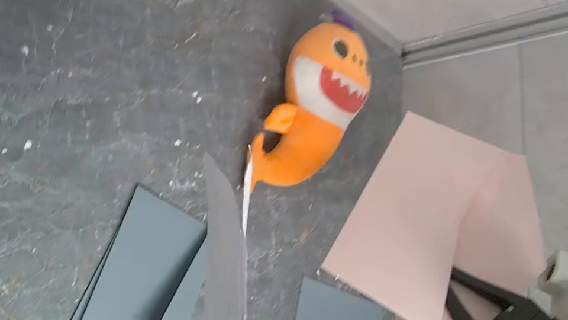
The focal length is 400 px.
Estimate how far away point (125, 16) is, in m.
0.370
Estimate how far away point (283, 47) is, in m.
0.525
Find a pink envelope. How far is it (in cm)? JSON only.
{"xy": [415, 216], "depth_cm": 36.8}
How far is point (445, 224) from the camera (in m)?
0.357
